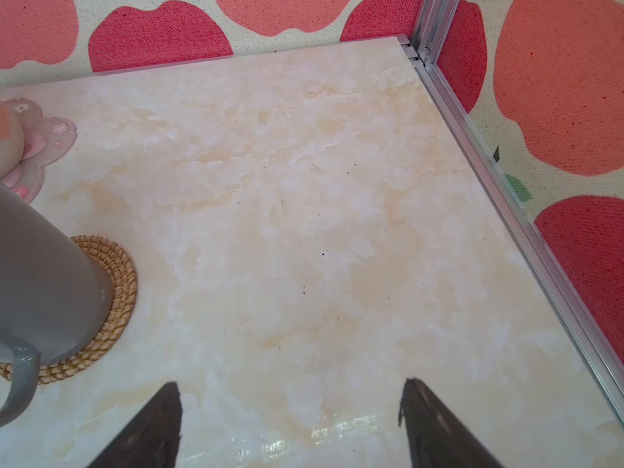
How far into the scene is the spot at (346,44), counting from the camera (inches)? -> approx. 15.6 inches
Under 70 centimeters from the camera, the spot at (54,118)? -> yes
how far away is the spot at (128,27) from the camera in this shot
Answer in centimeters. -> approx. 35.9 centimeters
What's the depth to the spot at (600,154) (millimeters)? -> approx. 268 millimeters
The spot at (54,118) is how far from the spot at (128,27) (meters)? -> approx. 0.139 meters
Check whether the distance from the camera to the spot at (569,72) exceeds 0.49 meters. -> no
